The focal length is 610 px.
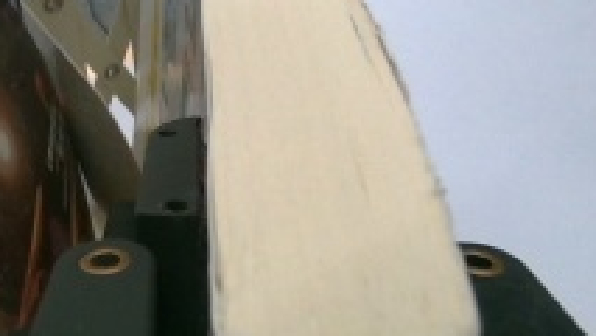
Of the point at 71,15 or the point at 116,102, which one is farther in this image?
the point at 116,102

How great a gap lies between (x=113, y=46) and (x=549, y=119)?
1.039ft

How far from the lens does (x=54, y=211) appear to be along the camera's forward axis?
220 mm

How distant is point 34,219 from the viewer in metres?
0.20

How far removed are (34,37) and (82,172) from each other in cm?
8.4

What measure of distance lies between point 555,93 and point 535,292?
441 millimetres

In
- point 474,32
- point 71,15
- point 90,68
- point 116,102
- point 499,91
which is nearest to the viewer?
point 71,15

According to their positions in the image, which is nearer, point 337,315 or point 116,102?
point 337,315

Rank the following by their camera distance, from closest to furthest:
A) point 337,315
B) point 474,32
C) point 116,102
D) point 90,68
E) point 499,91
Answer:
point 337,315 → point 90,68 → point 116,102 → point 499,91 → point 474,32

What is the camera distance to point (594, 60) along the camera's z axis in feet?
1.67

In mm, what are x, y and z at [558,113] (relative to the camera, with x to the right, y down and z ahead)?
(185, -39, 465)

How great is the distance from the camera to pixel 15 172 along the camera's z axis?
0.19 meters

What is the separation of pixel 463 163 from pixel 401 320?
0.38 m

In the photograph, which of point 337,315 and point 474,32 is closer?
point 337,315

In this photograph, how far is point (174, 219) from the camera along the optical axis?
0.08 meters

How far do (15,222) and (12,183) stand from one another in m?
0.01

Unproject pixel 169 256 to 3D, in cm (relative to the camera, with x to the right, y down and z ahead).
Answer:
(-1.8, 1.2, 8.0)

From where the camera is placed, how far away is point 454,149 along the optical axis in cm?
42.8

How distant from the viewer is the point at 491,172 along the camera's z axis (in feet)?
1.38

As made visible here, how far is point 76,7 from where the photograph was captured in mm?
264

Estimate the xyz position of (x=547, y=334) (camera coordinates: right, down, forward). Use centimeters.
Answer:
(2.6, 1.7, 6.7)

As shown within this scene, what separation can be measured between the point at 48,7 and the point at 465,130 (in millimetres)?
297

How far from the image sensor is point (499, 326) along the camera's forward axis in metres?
0.07
